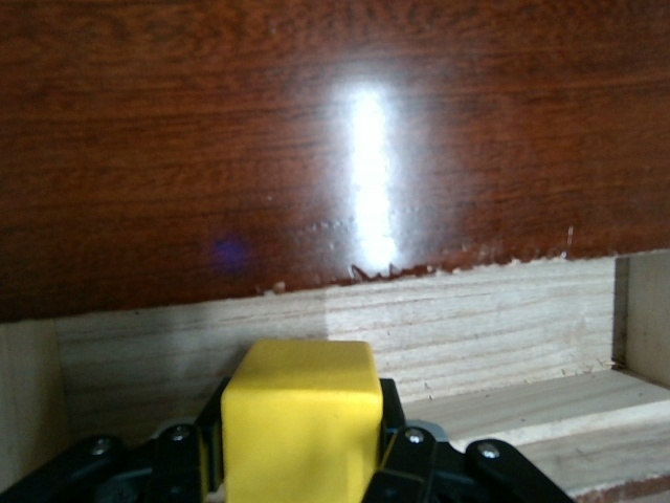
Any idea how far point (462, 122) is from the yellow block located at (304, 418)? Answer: 10.1 cm
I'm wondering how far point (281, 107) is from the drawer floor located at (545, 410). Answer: 19.7 cm
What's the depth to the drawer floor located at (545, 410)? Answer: 20.6 cm
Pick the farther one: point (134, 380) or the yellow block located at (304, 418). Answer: Point (134, 380)
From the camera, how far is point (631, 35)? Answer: 12.9 cm
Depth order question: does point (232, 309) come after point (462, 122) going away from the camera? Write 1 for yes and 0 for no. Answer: 1
